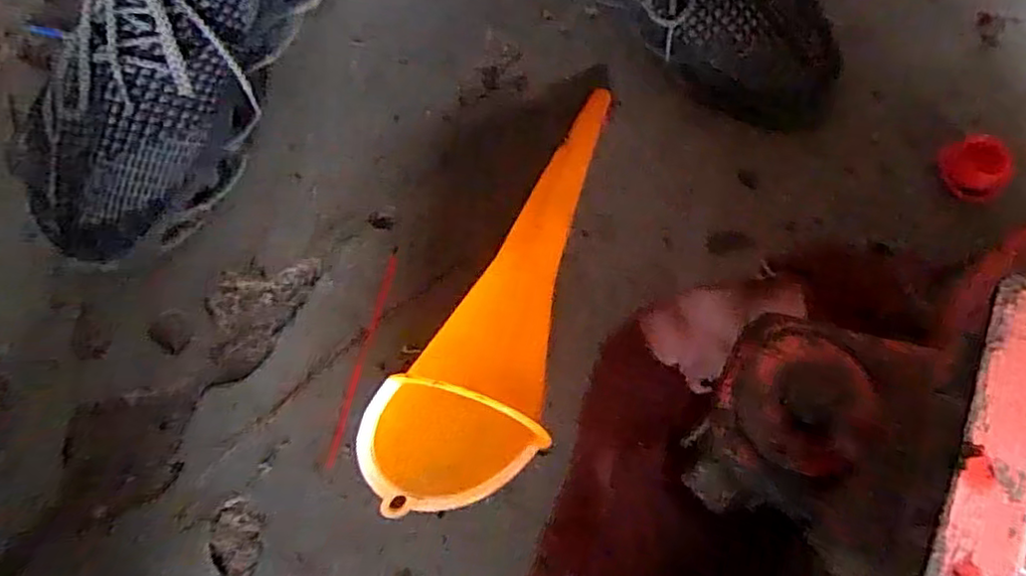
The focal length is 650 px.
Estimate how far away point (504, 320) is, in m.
0.297
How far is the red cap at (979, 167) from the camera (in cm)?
40.7
